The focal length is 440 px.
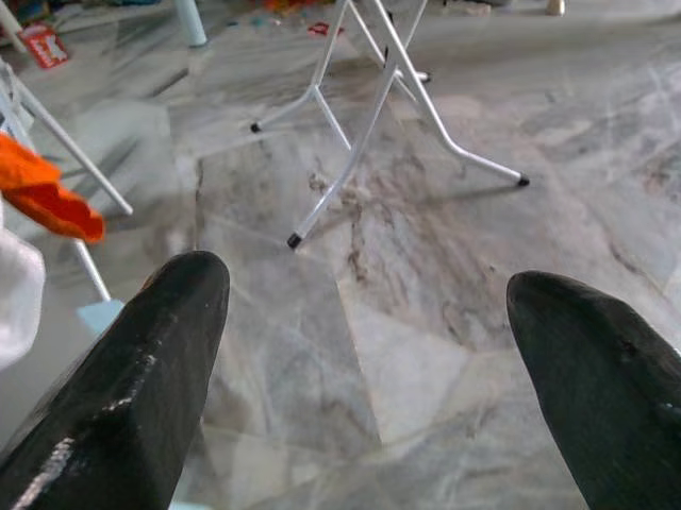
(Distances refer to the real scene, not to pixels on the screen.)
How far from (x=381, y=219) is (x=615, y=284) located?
0.52m

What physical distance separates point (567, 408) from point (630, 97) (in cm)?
153.8

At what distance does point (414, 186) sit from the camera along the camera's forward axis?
3.690 ft

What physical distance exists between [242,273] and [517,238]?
63.9 centimetres

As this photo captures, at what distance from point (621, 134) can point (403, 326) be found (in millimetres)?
856

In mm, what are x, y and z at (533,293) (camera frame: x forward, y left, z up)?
(90, -39, -8)

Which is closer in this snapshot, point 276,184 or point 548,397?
point 548,397

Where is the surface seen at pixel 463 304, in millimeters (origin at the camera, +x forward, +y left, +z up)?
(897, -247, -104)

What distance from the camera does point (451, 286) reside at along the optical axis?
3.041 ft

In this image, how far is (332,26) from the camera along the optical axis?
1097 mm

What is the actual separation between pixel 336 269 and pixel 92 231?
601mm

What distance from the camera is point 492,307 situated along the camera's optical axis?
2.904 ft

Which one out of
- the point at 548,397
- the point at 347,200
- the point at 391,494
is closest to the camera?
the point at 548,397

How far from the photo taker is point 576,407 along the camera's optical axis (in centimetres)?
7.5

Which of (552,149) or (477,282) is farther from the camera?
(552,149)

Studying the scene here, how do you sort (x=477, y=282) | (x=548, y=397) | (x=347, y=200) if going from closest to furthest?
(x=548, y=397)
(x=477, y=282)
(x=347, y=200)

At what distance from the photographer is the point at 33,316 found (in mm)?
286

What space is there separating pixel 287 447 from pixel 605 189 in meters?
0.95

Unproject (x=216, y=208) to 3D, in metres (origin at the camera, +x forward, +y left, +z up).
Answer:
(1.149, 0.340, 0.122)

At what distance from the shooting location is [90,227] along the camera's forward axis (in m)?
0.43

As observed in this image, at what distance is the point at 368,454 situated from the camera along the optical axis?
2.432ft

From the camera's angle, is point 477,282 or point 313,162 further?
point 313,162

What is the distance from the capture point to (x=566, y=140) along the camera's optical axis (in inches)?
46.60
